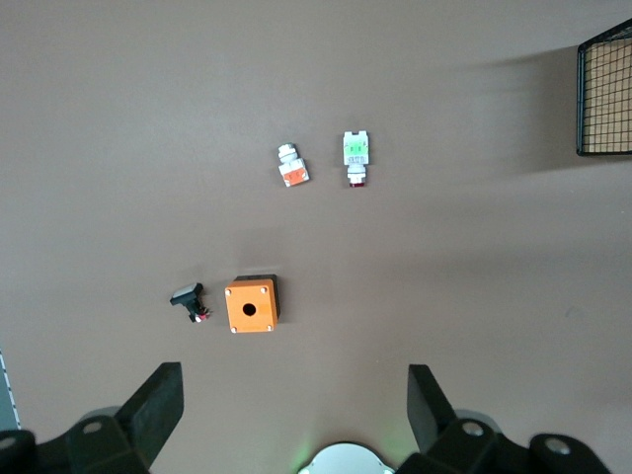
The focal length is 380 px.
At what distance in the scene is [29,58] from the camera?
610 millimetres

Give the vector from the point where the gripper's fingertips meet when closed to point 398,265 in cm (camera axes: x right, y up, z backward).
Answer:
(14.2, 2.3, -47.1)

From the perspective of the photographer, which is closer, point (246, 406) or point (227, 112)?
point (227, 112)

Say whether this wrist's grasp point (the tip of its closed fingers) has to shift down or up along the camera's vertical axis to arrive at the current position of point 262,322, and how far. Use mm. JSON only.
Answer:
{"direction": "down", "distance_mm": 67}

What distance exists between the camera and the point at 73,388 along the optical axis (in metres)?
0.735

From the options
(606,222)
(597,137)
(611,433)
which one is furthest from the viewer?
(611,433)

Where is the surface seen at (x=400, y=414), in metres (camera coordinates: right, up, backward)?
(0.148, -0.315, -0.694)

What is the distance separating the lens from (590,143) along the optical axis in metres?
0.565

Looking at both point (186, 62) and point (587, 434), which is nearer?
point (186, 62)

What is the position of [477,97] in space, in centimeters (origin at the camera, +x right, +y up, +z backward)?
(23.8, 21.7, -57.2)

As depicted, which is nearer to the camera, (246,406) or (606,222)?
(606,222)

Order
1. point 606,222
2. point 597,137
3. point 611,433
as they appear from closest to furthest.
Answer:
point 597,137 < point 606,222 < point 611,433

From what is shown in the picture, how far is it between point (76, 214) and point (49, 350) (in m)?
0.275

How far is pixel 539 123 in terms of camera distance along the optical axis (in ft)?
1.882

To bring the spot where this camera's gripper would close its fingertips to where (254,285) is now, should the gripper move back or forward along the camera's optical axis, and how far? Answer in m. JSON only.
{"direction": "forward", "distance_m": 0.436}

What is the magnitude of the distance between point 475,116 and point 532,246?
0.228 meters

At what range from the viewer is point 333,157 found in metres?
0.607

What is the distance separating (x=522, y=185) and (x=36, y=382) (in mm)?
953

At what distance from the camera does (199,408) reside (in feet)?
2.376

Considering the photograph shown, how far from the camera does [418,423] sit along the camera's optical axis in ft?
0.448

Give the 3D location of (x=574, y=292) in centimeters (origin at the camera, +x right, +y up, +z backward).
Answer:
(41.9, -8.5, -62.3)

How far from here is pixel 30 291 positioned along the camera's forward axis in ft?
2.289

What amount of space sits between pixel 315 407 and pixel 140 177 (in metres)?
0.511

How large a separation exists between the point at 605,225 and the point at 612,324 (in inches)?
6.67

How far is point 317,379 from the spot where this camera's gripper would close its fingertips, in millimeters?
560

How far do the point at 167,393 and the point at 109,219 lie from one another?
614 millimetres

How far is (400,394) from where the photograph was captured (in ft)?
2.249
